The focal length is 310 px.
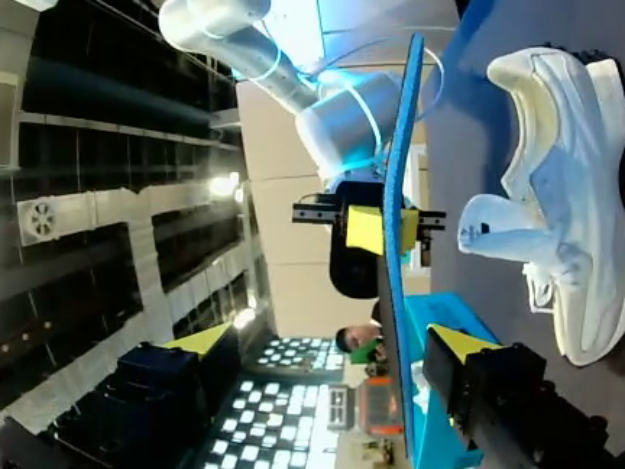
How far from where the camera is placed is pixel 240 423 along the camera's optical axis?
6.223 metres

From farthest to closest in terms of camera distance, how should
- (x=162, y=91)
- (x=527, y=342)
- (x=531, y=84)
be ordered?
(x=162, y=91) > (x=527, y=342) > (x=531, y=84)

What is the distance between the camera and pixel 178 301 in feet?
19.492

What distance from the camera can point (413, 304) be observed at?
709mm

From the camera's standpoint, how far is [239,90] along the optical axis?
6.940 feet

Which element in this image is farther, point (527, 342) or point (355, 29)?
point (355, 29)

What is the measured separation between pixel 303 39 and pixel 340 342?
209.6 cm

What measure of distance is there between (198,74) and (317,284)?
19.313ft

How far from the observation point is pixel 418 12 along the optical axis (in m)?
1.823

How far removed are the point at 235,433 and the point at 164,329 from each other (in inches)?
120.69

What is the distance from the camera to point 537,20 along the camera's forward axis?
227 mm

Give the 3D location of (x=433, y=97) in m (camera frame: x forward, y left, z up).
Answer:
(0.796, -0.358, 0.406)

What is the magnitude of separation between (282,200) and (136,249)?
4.036 metres

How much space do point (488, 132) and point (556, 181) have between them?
369 millimetres

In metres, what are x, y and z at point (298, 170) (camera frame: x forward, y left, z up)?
(2.353, 0.110, 0.501)

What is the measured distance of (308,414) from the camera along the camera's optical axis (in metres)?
6.198

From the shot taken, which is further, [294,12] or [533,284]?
[294,12]

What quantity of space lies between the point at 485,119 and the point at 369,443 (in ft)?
25.322

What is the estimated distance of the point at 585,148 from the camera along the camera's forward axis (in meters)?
0.151

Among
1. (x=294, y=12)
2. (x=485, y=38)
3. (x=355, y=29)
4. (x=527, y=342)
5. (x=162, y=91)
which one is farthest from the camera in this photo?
(x=162, y=91)

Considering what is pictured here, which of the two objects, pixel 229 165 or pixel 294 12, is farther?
pixel 229 165

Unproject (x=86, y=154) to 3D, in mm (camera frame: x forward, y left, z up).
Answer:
(3910, 3776, 1228)

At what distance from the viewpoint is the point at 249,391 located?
6.745 metres
